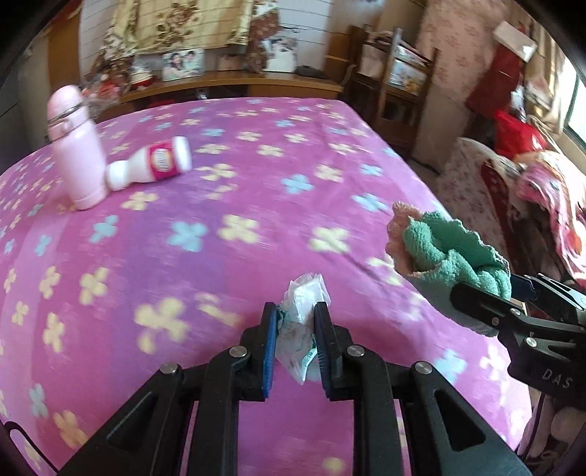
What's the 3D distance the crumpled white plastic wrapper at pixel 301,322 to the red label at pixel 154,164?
Around 23.9 centimetres.

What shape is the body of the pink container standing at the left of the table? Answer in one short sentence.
Its body is roughly cylindrical.

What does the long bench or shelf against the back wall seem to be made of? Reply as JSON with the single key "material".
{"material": "wood"}

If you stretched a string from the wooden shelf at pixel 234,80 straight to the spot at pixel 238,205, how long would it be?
roughly 115.2 centimetres

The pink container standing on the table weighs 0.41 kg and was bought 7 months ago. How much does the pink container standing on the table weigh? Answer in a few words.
0.41 kg

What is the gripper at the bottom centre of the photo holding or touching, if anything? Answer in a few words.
A crumpled white plastic wrapper

